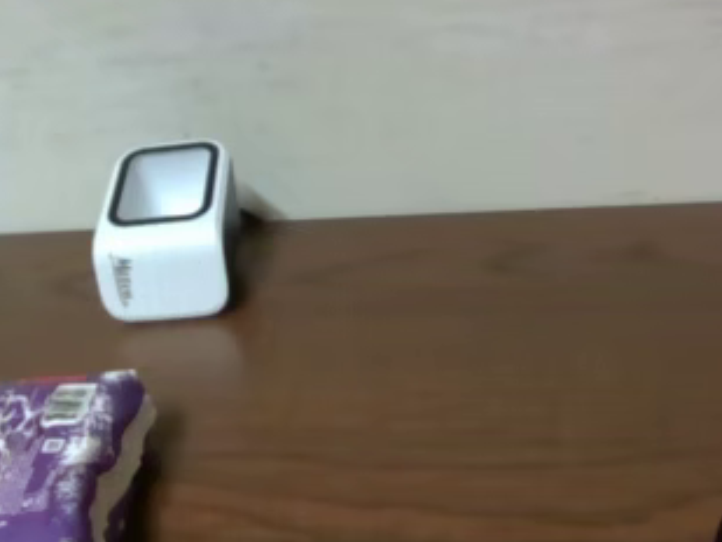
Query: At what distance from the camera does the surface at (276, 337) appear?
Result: 18.7 in
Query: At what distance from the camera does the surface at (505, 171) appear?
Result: 23.6 in
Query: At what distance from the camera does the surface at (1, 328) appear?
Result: 20.5 in
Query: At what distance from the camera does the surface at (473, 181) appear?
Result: 23.9 in
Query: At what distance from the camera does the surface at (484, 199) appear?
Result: 24.1 in
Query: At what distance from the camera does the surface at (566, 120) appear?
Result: 22.7 in
